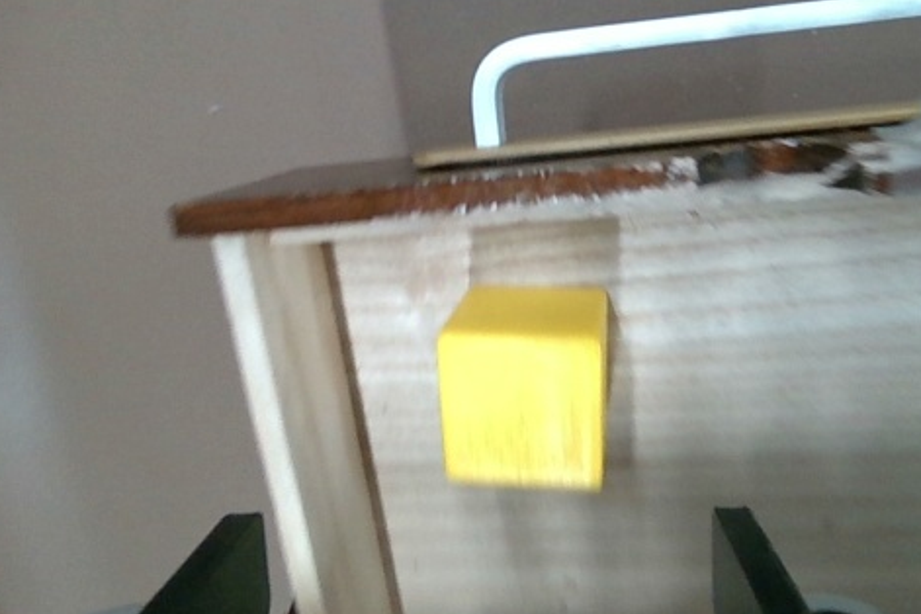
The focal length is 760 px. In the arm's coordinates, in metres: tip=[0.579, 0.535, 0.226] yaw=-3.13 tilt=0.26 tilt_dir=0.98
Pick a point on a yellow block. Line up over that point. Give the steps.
Yellow block: pixel (521, 350)
Spot straight below the gripper: (534, 380)
Gap right in the image ≈ -0.004 m
Gap up in the image ≈ 0.010 m
Image right, in the arm's axes = (cos(yaw), sin(yaw)) = (cos(-3.13), sin(-3.13)) = (-1.000, -0.012)
Image up, in the arm's axes = (-sin(yaw), cos(yaw)) = (0.012, -1.000)
Move = gap right * image right + gap up * image up = -0.004 * (-1.000, -0.012) + 0.010 * (0.012, -1.000) = (0.004, -0.010) m
Target = tip + move = (0.579, 0.535) + (0.004, -0.010) = (0.583, 0.525) m
Length of the move = sqrt(0.004^2 + (-0.010)^2) = 0.011 m
Lined up already (within 0.02 m)? 0.011 < 0.02, so yes
